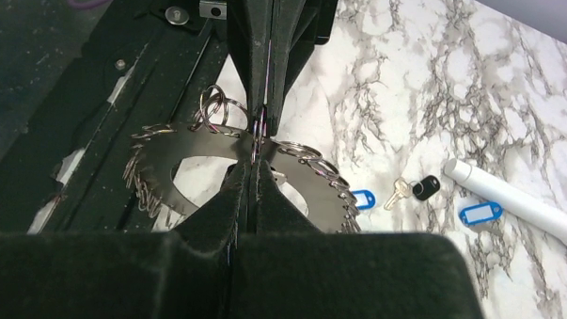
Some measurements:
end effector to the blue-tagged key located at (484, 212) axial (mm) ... 122
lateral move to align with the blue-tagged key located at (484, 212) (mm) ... right by 275
